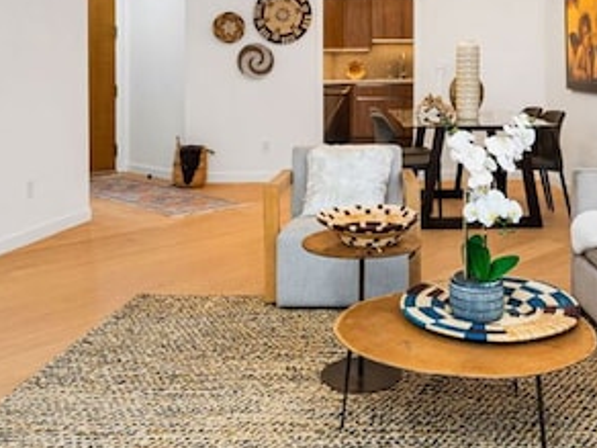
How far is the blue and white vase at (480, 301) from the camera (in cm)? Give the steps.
Opposite edges: (448, 297), (505, 297)
Real span ≈ 17.7 cm
Apparent span = 505 − 448 = 57 px
Focal length ≈ 790 px
Depth = focal length × real span ÷ apparent span = 790 × 17.7 ÷ 57 = 245.3 cm
